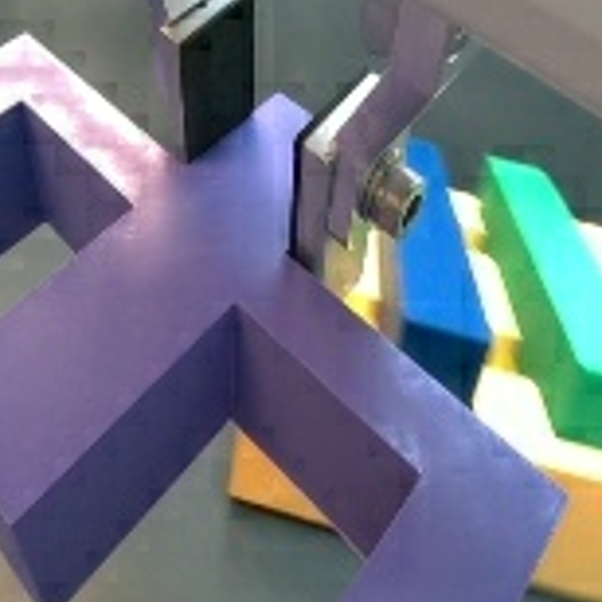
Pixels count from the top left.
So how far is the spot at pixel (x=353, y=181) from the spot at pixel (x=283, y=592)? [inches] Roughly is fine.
7

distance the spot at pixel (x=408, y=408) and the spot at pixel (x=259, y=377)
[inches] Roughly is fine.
1

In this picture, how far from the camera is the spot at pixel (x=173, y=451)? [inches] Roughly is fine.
5

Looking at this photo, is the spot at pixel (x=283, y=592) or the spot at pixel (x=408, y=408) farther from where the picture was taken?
spot at pixel (x=283, y=592)

